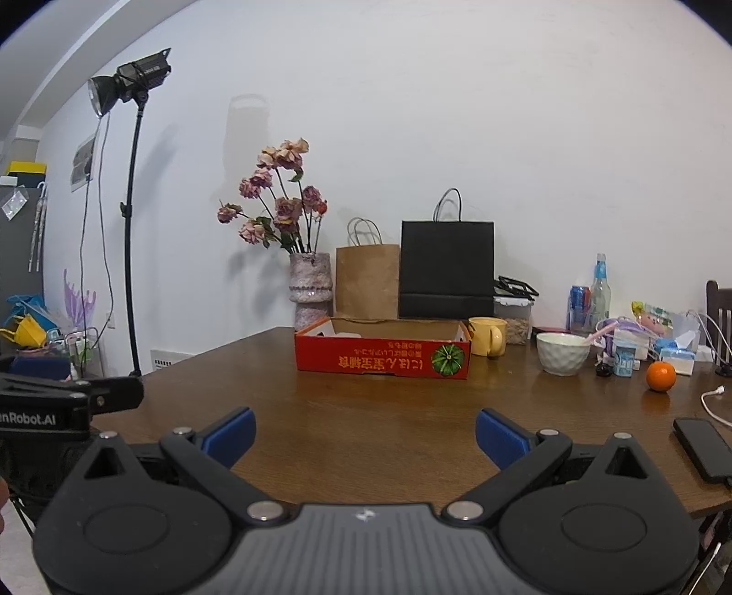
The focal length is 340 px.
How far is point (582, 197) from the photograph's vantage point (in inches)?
32.27

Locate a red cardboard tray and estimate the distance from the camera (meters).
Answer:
(382, 362), 0.618 meters

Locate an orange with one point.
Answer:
[660,376]

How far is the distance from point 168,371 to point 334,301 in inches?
22.52

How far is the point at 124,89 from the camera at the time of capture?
0.717 metres

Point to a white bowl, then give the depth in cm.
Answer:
(563, 354), 57.2 cm

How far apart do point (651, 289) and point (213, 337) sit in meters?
1.604

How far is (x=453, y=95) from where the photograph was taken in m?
0.867

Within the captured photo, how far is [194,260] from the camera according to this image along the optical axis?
1239 millimetres

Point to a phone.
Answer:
(700,449)

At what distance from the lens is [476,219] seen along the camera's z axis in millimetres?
932

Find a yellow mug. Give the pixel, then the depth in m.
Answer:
(488, 337), 0.740 m

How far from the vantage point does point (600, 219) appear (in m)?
0.815

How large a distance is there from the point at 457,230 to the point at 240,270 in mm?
780

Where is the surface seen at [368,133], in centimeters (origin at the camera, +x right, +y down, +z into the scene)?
(0.1, -63.0, 96.6)

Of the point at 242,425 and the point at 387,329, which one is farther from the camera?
the point at 387,329

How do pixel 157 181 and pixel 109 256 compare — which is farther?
pixel 109 256

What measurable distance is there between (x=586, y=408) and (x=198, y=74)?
6.007 feet

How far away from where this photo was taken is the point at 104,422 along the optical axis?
1.232ft

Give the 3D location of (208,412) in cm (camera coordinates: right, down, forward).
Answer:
(-23.1, 11.9, 44.8)

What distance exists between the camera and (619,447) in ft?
0.227

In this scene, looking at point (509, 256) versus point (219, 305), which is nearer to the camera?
point (509, 256)
